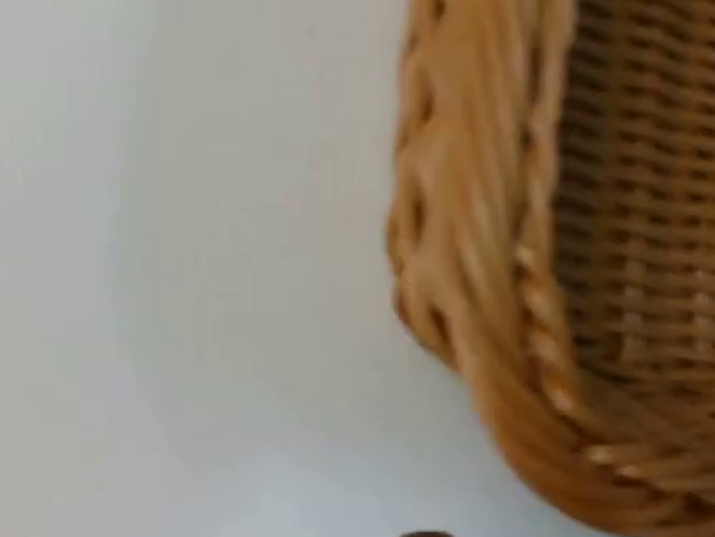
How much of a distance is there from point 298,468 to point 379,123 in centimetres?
7.1

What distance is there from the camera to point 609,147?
22.3cm

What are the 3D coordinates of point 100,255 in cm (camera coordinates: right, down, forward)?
(-4.6, -0.2, 18.0)

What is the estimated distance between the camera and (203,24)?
7.59 inches

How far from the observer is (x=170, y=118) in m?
0.188

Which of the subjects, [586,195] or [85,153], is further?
[586,195]

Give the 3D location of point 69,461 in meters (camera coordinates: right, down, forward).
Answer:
(-0.050, 0.033, 0.173)

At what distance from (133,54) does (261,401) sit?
0.068 m

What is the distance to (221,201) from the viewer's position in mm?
190

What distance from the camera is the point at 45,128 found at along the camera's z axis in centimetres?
17.8

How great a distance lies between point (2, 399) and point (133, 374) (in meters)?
0.023

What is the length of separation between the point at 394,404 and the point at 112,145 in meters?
0.074

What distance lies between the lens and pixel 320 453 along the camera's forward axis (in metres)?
0.194

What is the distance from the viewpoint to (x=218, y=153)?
19.1 cm

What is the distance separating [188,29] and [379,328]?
0.223ft

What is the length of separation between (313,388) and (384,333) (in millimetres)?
19

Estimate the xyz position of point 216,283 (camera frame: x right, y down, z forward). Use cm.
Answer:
(-2.6, 0.3, 18.8)

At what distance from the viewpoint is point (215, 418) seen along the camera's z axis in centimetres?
18.5

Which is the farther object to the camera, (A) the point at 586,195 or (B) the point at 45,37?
(A) the point at 586,195

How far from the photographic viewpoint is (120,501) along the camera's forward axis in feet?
0.577
